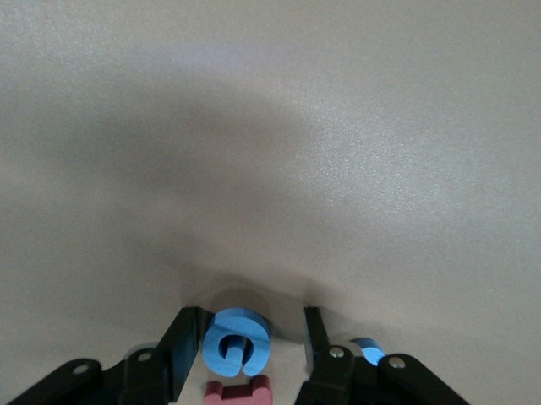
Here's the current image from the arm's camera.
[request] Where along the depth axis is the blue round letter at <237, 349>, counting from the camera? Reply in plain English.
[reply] About 14.9 centimetres.
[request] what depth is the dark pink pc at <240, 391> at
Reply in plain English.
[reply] About 15.7 centimetres.
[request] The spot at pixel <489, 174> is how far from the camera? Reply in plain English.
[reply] The depth is 14.4 centimetres.
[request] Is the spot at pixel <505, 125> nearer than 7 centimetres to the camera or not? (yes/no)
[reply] No
